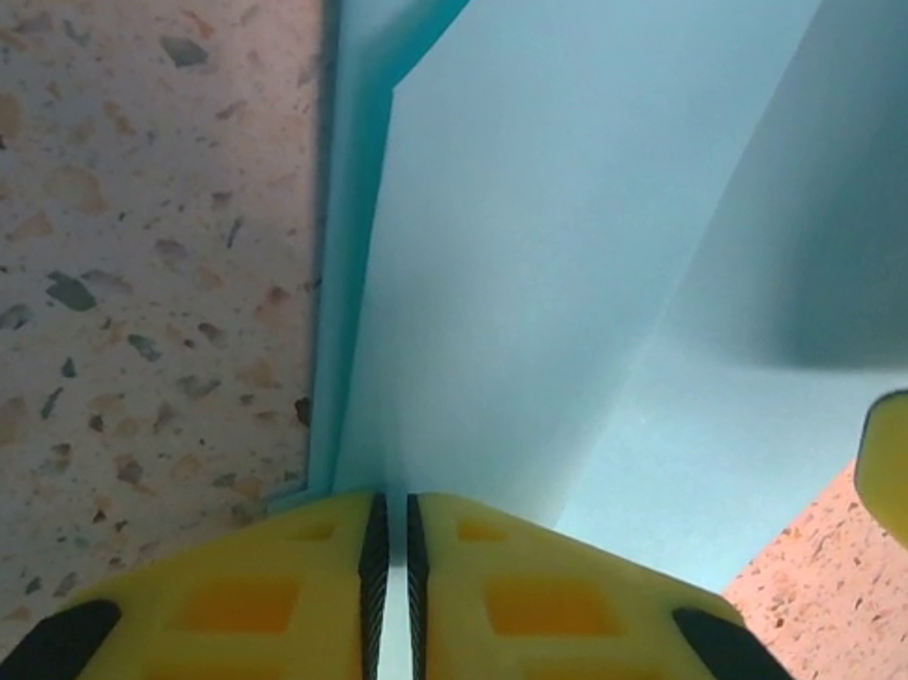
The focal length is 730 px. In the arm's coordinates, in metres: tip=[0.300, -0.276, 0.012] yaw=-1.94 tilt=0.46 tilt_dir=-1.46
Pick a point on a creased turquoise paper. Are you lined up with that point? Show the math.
Creased turquoise paper: at (686, 90)
Spot straight below the gripper: (387, 515)
Error right in the image ~ 0.045 m
Error up in the image ~ 0.053 m
Image right, in the arm's axes = (cos(yaw), sin(yaw)) = (cos(-1.94), sin(-1.94)) = (-0.361, -0.933)
Image up, in the arm's axes = (-sin(yaw), cos(yaw)) = (0.933, -0.361)
Move = error right * image right + error up * image up = 0.045 * (-0.361, -0.933) + 0.053 * (0.933, -0.361) = (0.033, -0.061) m
Target = tip + move = (0.300, -0.276) + (0.033, -0.061) = (0.333, -0.337) m
Length of the move = sqrt(0.033**2 + (-0.061)**2) = 0.069 m
Lined up (within 0.02 m)? 0.069 >= 0.02, so no
